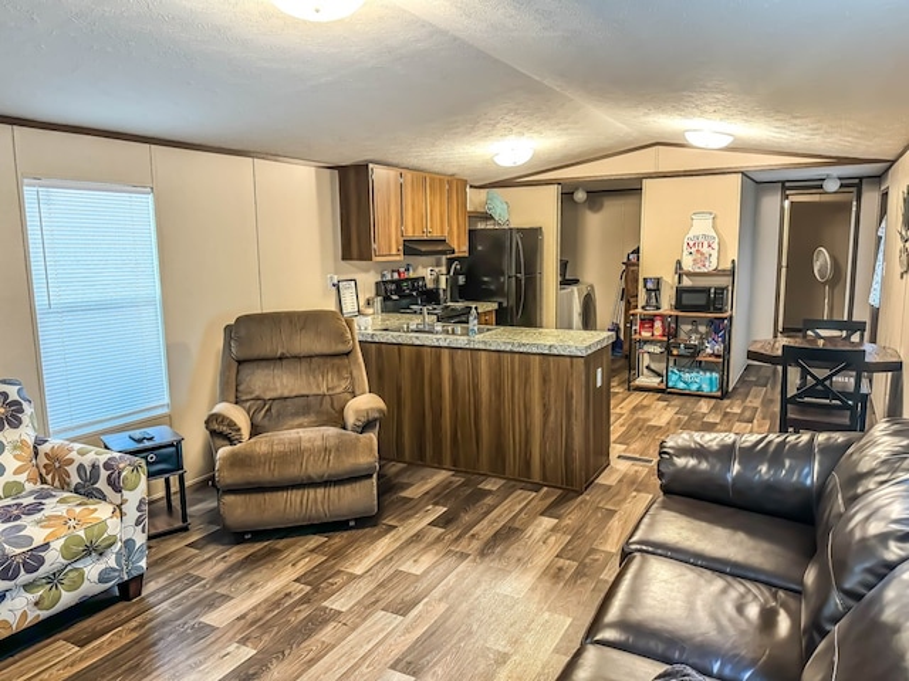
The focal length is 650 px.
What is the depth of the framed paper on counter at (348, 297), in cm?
522.3
